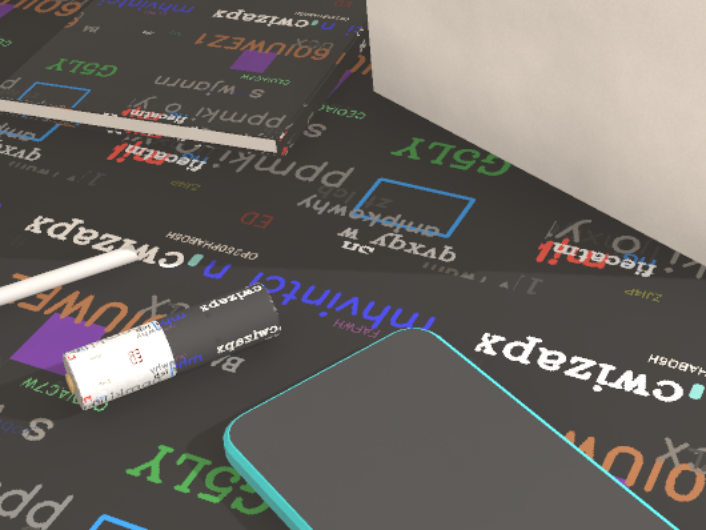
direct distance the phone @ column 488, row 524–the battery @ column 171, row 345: 116 mm
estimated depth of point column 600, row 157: 462 mm
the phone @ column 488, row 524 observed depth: 357 mm
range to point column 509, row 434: 382 mm
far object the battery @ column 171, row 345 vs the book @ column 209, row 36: the book
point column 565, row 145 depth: 473 mm
